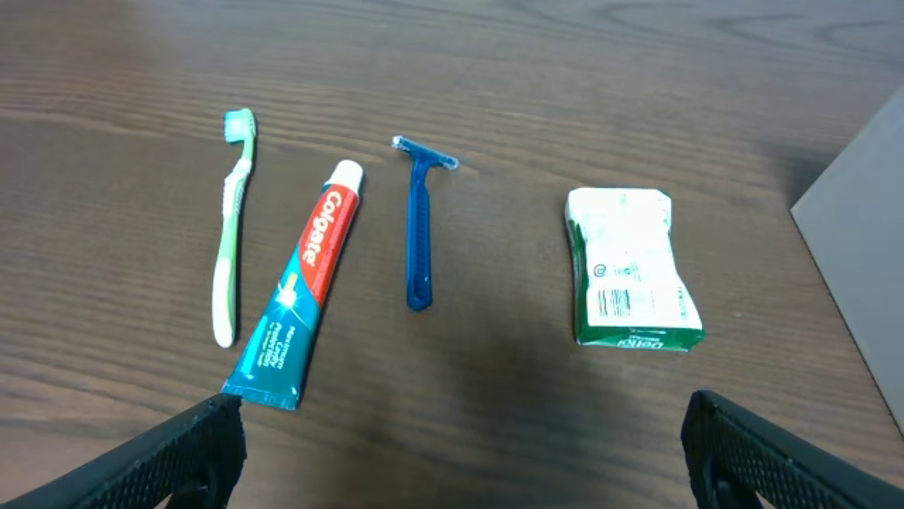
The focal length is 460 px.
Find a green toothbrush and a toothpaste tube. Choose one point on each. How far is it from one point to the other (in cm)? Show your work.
Green toothbrush: at (240, 127), depth ≈ 31.2 cm
Toothpaste tube: at (264, 381), depth ≈ 20.3 cm
Difference across the image ≈ 15.6 cm
Depth difference = 31.2 - 20.3 = 10.9 cm
Distance = √(difference across the image² + depth difference²) = √(15.6² + 10.9²) = 19.0 cm
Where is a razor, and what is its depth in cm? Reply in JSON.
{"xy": [428, 157], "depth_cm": 29.6}
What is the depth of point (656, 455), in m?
0.197
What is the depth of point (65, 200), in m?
0.278
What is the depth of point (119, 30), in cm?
40.5
